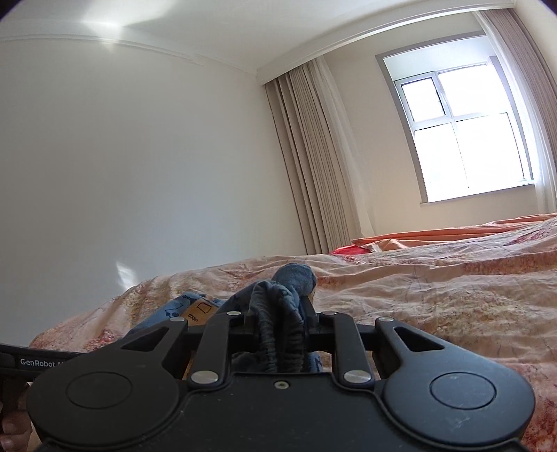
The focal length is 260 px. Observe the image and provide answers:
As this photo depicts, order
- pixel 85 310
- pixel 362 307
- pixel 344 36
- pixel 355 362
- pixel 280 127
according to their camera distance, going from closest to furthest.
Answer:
pixel 355 362
pixel 362 307
pixel 85 310
pixel 344 36
pixel 280 127

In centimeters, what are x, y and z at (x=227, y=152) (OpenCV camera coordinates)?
(-46.7, -75.5, 214.8)

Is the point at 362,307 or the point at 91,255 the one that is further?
the point at 91,255

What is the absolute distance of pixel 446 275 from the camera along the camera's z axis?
370mm

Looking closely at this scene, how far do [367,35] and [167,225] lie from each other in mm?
2566

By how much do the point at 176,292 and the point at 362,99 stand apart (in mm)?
2626

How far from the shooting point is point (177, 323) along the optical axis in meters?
0.09

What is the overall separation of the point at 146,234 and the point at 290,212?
5.367 ft

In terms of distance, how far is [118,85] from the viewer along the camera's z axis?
4.312 feet

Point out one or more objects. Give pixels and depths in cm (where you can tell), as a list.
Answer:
- pants (195, 308)
- gathered waistband (279, 320): 10.5 cm

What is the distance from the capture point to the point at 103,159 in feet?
4.11

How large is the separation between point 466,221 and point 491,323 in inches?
95.34

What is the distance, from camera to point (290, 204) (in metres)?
2.81

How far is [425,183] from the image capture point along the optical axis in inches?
87.42

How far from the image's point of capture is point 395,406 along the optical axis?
0.04m

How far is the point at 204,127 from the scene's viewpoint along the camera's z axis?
6.438 feet

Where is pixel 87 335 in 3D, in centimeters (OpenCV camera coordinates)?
(-43.1, 21.3, 43.1)

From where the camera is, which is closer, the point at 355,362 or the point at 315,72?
the point at 355,362
